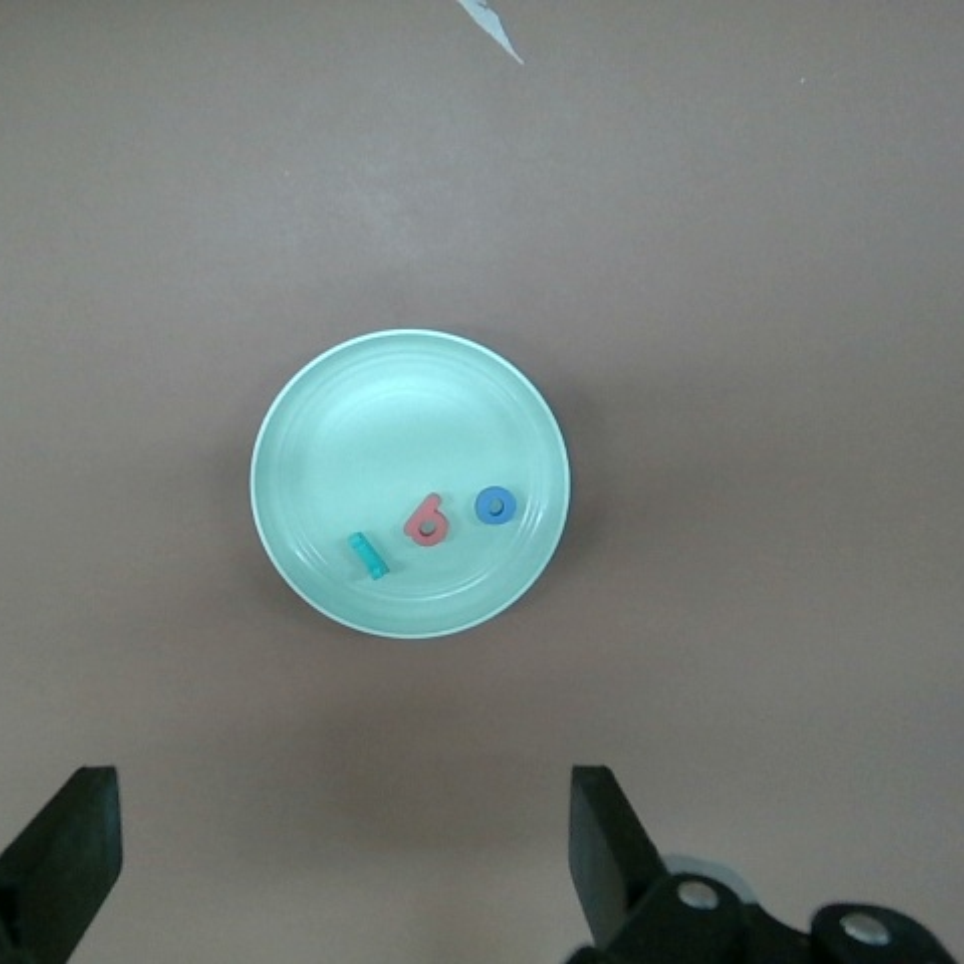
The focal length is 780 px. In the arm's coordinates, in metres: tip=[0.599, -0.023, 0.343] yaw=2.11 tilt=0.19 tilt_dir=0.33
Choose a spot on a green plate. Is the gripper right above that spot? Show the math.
Green plate: pixel (396, 420)
Spot straight below the gripper: (400, 442)
Gap right in the picture ≈ -0.002 m
Gap up in the picture ≈ 0.014 m
Picture right, in the arm's axes = (cos(yaw), sin(yaw)) = (cos(2.11), sin(2.11)) = (-0.513, 0.858)
Picture up, in the arm's axes = (-sin(yaw), cos(yaw)) = (-0.858, -0.513)
Move = gap right * picture right + gap up * picture up = -0.002 * (-0.513, 0.858) + 0.014 * (-0.858, -0.513) = (-0.011, -0.009) m
New position = tip + move = (0.599, -0.023) + (-0.011, -0.009) = (0.588, -0.032) m
Distance to move = sqrt((-0.011)^2 + (-0.009)^2) = 0.014 m
Lined up (within 0.02 m)? 0.014 < 0.02, so yes
